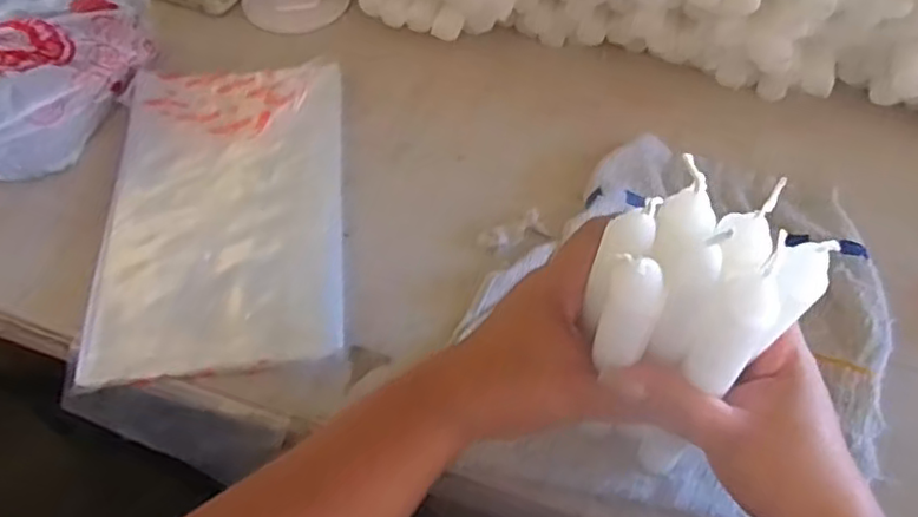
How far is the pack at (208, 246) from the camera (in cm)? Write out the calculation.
Edge pixels: (208, 74), (208, 373)
True size ≈ 20.7 cm
Size in the image = 373 - 74 = 299 px
Focal length ≈ 730 px
Distance from the camera = focal length · true size / size in the image = 730 · 20.7 / 299 = 50.5 cm
